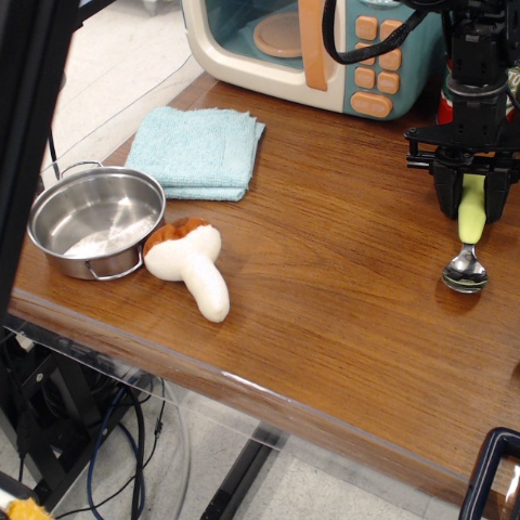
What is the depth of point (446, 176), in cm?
47.8
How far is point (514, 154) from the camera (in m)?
0.464
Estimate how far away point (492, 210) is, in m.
0.485
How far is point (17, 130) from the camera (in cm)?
15.1
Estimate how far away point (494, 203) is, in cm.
47.9
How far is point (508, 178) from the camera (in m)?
0.461
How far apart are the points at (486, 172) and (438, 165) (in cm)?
3.6
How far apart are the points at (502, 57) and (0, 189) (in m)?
0.342
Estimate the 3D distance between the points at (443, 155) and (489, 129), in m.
0.044
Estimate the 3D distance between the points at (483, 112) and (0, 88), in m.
0.347
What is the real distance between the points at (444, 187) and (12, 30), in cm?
37.9
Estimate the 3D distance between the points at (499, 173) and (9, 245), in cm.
36.4
